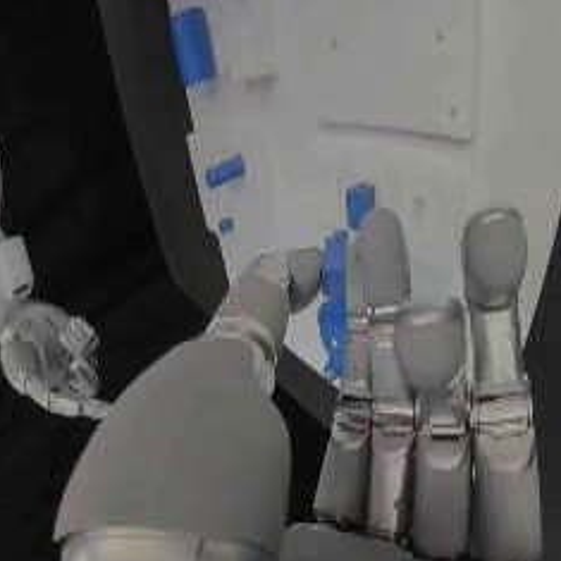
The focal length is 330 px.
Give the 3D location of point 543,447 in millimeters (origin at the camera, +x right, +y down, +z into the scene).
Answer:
(180, 86, 159)

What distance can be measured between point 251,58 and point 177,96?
224 mm

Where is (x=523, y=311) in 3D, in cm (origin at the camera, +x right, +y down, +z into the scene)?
(13.3, 0.9, 14.3)

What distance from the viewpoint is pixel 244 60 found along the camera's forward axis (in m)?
0.227

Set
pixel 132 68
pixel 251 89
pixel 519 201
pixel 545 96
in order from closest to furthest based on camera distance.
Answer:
pixel 545 96 → pixel 519 201 → pixel 251 89 → pixel 132 68

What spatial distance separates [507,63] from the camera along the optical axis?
11.4 cm

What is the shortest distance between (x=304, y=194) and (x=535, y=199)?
0.568 ft

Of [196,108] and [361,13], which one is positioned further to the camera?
[196,108]

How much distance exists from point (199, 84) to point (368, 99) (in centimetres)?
23.5

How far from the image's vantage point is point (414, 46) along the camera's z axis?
0.141 meters

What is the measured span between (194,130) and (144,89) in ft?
0.655

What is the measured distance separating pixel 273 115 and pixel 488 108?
0.171 meters

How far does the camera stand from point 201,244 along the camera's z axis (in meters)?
0.538

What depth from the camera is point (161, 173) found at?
0.582 meters

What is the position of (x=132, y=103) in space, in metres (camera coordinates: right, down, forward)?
(-0.293, -0.287, 0.578)

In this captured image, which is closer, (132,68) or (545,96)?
(545,96)

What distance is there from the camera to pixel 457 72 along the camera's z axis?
5.08 inches

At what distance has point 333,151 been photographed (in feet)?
0.721

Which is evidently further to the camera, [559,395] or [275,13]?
[275,13]

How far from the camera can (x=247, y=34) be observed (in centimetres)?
21.5

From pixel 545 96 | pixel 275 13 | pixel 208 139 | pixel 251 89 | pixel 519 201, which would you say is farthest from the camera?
pixel 208 139

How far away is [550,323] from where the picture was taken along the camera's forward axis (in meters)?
0.137

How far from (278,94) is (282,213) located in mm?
87
